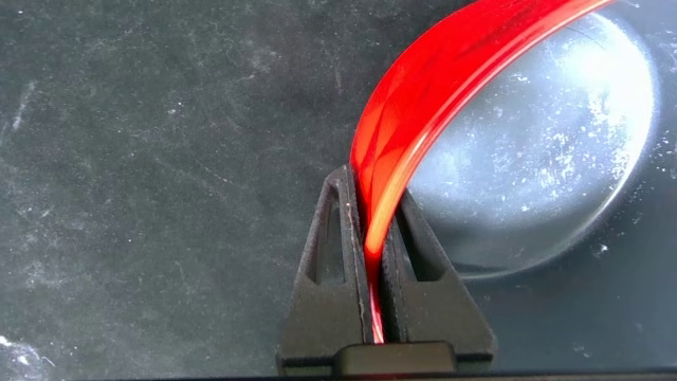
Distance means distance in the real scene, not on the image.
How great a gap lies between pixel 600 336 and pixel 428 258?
0.386 ft

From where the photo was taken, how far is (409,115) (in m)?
0.084

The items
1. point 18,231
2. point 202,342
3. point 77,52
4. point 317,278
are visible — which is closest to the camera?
point 317,278

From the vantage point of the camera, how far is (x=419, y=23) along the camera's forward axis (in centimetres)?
12.4

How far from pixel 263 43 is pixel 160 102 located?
4.5cm

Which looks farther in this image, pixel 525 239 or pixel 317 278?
pixel 525 239

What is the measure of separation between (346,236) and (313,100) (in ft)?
0.221

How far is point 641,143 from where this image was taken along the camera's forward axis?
144 millimetres

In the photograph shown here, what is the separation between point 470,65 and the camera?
2.95 inches

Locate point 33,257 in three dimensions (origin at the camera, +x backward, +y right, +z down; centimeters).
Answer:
(-15.4, -13.6, 3.1)

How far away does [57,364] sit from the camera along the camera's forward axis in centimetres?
18.3

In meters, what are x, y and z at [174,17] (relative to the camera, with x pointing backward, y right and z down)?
(-0.117, -0.055, -0.059)

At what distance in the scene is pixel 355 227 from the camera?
0.290 feet

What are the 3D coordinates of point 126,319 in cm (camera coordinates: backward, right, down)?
(-17.4, -10.5, 6.7)

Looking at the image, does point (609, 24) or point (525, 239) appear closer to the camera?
point (609, 24)

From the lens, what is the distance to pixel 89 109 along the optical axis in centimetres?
12.8

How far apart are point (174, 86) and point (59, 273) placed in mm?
109

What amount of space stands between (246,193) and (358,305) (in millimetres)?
91

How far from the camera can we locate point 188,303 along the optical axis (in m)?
0.172

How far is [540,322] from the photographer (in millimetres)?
152

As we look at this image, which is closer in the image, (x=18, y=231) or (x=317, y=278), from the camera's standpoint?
(x=317, y=278)

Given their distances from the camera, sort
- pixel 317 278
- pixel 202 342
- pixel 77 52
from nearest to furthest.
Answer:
pixel 317 278 → pixel 77 52 → pixel 202 342
